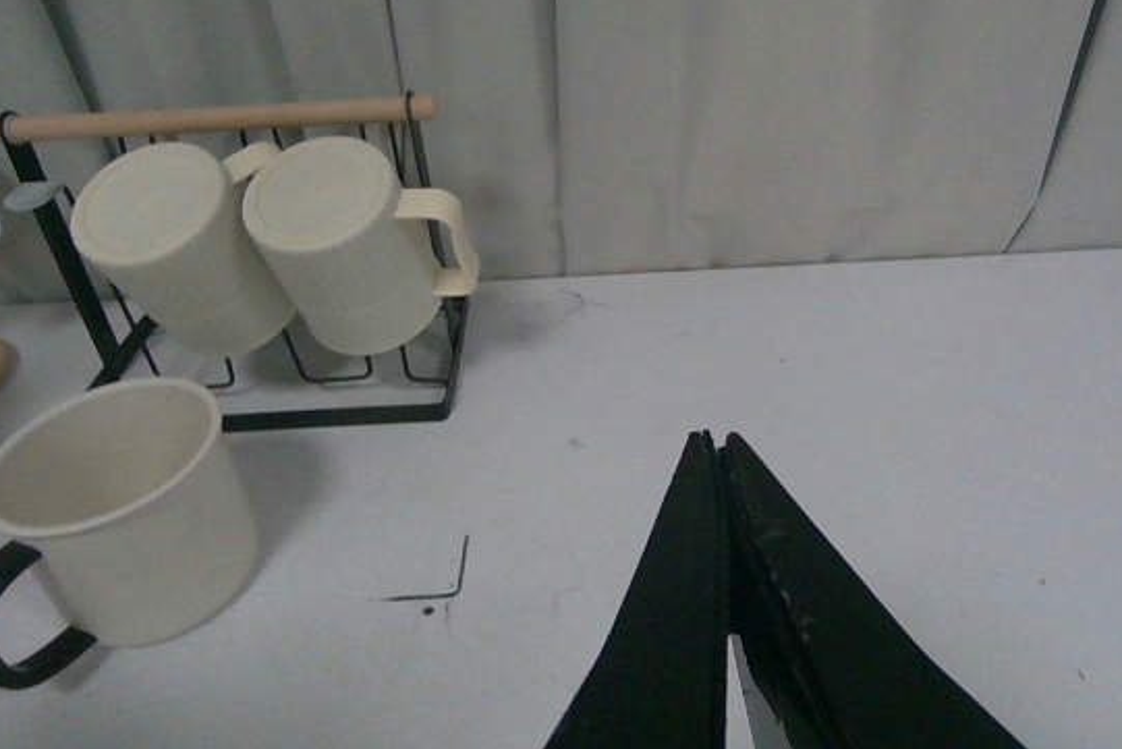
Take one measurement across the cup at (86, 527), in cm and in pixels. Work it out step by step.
Physical size ~ 10.9 cm
Endpoints: (46, 413), (128, 646)
Size in the image = sqrt((128 - 46)**2 + (646 - 413)**2) = 247 px
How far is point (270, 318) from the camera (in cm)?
44.9
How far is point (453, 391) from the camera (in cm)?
50.6
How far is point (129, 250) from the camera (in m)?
0.383
